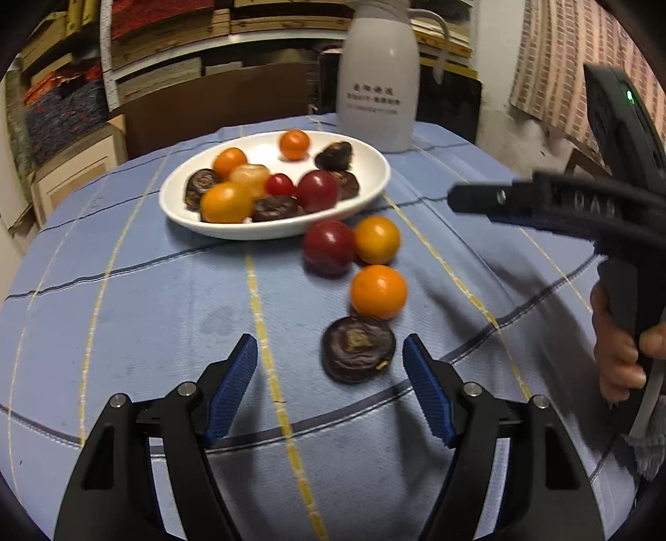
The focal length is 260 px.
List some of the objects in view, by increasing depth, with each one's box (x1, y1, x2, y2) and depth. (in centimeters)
dark brown dried mushroom: [322, 315, 396, 383]; 13.2 cm
orange fruit: [350, 265, 408, 320]; 15.0 cm
red cherry tomato: [302, 220, 355, 275]; 17.1 cm
orange fruit: [200, 181, 254, 223]; 17.5 cm
orange fruit: [354, 216, 401, 265]; 18.2 cm
dark brown dried mushroom: [252, 196, 298, 222]; 20.2 cm
red cherry tomato: [295, 170, 338, 213]; 20.8 cm
red cherry tomato: [265, 174, 295, 196]; 22.8 cm
dark brown dried mushroom: [184, 169, 220, 211]; 23.1 cm
dark brown dried mushroom: [331, 171, 360, 201]; 24.3 cm
orange fruit: [212, 147, 248, 179]; 24.6 cm
dark brown dried mushroom: [314, 141, 353, 171]; 24.6 cm
white oval plate: [159, 131, 390, 240]; 27.8 cm
orange fruit: [279, 130, 311, 161]; 30.9 cm

